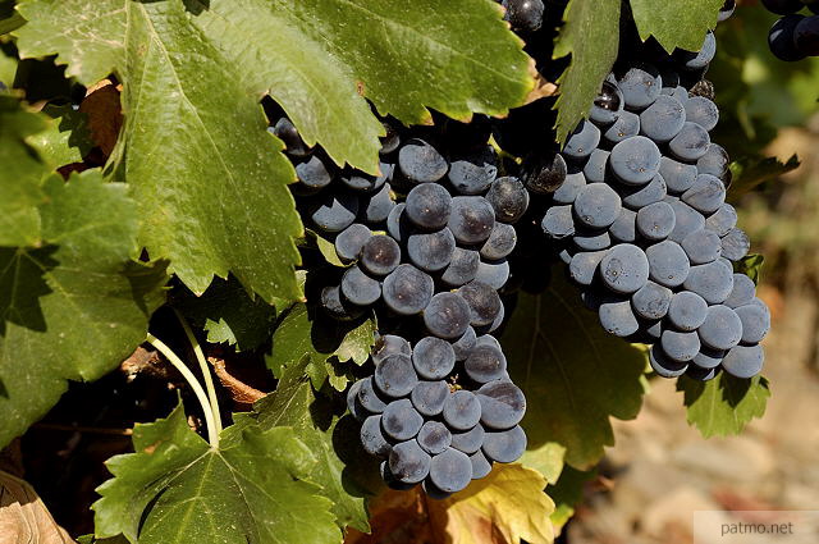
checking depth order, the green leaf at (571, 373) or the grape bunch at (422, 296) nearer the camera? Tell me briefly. The grape bunch is in front.
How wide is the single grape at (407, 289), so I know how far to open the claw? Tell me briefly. 15 mm or so.
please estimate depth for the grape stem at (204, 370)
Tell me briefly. That's 430 mm.
